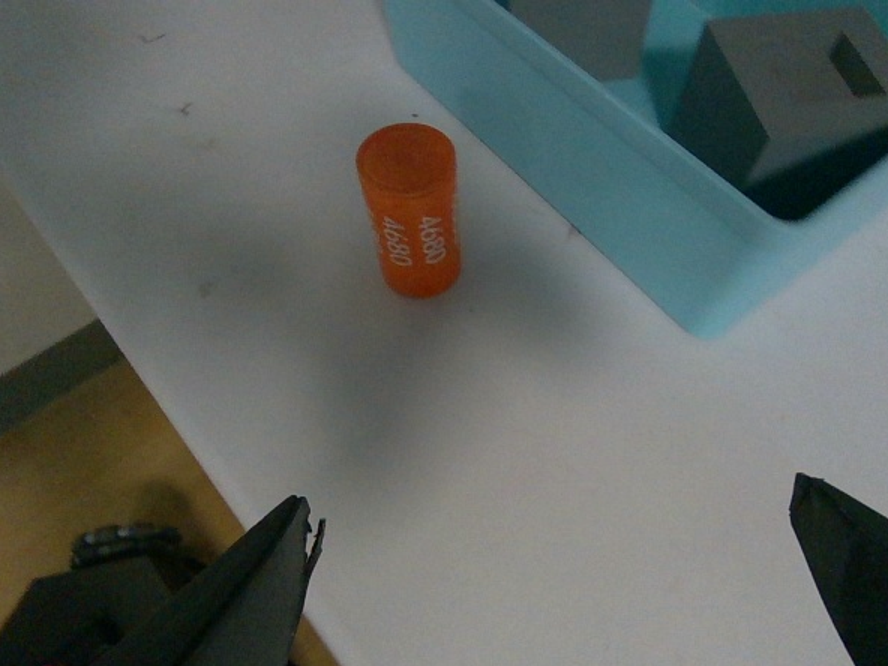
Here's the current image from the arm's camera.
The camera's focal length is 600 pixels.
Input: Please estimate the fingertips' distance from the cube @ x=797, y=101. In millimetres, please.
Output: 284
Input: Does the hand's line of travel pass the blue box @ x=587, y=141 at a distance of 20 mm or less?
Output: No.
Input: From the tips of the fingers, how far forward along the approach axis is the blue box @ x=587, y=141, in millimetres?
Output: 227
